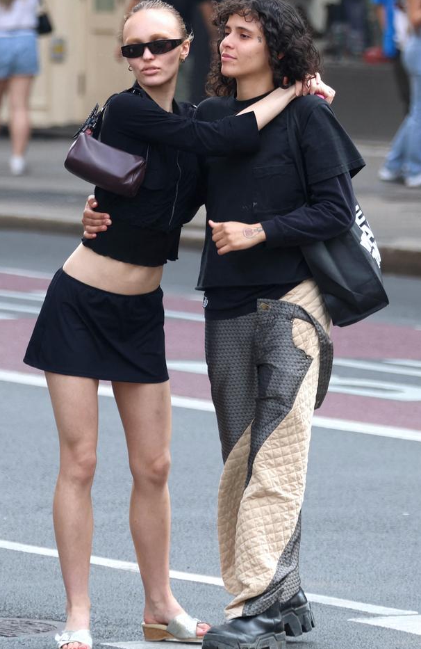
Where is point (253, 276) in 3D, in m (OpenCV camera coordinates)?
(0.12, -0.14, 9.63)

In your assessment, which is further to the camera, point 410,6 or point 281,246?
point 410,6

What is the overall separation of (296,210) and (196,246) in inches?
754

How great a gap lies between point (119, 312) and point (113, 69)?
36295 millimetres

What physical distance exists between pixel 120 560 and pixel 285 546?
241cm

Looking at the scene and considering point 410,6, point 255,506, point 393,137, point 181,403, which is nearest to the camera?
point 255,506

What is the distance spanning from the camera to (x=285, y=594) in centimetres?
959

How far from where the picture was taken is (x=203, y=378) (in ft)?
59.7

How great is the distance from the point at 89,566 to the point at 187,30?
1.73m

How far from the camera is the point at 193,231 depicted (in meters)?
29.3

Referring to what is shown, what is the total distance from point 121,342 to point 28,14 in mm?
24098

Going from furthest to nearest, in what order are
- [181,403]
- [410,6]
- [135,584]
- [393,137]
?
[393,137]
[410,6]
[181,403]
[135,584]

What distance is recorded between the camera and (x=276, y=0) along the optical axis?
31.8ft

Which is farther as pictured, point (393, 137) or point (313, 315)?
point (393, 137)

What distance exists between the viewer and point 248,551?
9.43m

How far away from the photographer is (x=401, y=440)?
1570 cm

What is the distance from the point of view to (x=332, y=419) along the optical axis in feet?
54.3

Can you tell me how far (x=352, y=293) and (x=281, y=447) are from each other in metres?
0.49

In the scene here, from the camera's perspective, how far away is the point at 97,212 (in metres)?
9.70

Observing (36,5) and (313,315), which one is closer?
(313,315)

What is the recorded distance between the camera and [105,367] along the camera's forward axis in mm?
9688

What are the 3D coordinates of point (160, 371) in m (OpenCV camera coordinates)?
(-0.14, 0.13, 9.88)

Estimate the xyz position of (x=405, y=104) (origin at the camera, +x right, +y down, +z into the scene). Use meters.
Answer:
(2.08, -2.34, 36.47)
